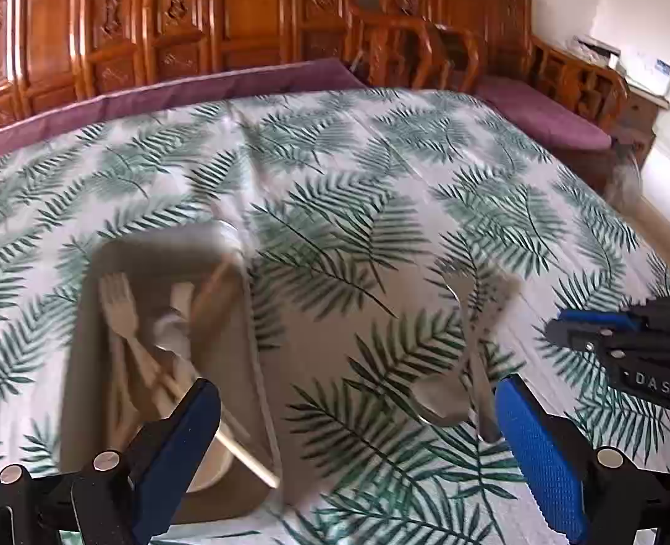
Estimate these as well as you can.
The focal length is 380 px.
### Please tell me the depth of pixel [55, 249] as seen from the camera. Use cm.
Around 32.1 cm

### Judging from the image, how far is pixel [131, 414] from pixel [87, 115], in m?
Around 1.001 m

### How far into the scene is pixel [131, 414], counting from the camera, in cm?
Around 21.4 cm

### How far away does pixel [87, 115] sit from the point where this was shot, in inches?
Around 33.1 in

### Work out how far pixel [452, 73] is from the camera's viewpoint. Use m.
Around 0.868 m

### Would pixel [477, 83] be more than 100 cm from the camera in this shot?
No

